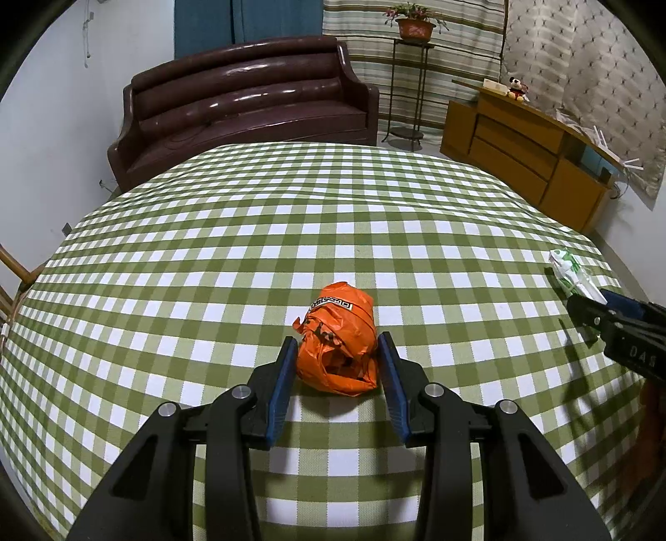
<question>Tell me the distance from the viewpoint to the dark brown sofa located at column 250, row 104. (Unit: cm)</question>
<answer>139.4 cm</answer>
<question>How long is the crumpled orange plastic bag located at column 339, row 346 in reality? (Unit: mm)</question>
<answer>51 mm</answer>
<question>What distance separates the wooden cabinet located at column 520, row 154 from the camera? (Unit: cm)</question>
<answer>108.2 cm</answer>
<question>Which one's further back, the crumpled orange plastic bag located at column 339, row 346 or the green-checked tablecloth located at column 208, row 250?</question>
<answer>the green-checked tablecloth</answer>
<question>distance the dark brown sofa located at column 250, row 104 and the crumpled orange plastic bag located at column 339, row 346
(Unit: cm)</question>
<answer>189.5 cm</answer>
